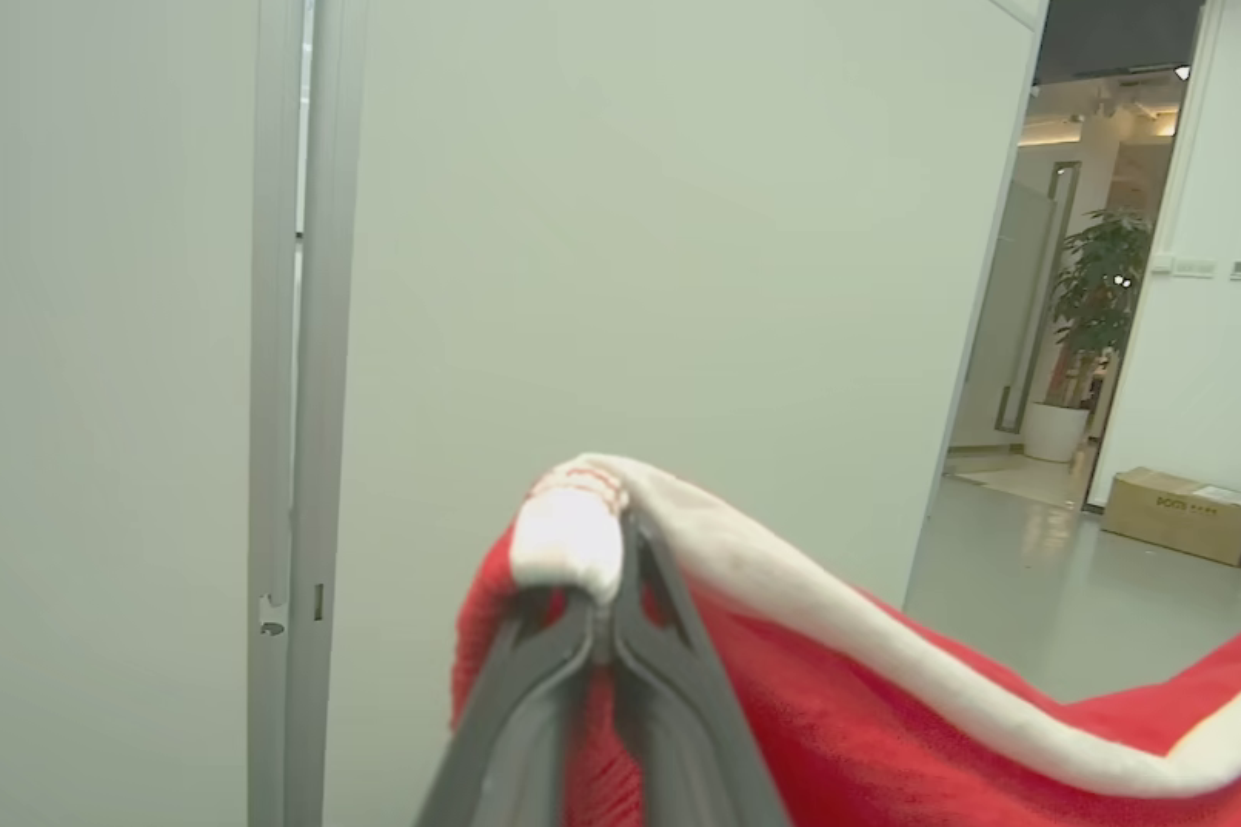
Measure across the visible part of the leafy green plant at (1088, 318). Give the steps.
Actual size ~ 108.2 cm
Edges: (1066, 407), (1116, 209)
Size in the image = sqrt((1116 - 1066)**2 + (407 - 209)**2) = 204 px
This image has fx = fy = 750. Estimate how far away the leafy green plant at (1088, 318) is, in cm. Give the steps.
Depth = focal length * actual size / size in the image = 750 * 108.2 / 204 = 397.8 cm
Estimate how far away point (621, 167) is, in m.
0.71
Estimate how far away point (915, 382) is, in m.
1.06
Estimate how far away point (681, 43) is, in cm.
71.1
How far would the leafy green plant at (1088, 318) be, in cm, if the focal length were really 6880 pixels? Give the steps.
Depth = focal length * actual size / size in the image = 6880 * 108.2 / 204 = 3649.1 cm
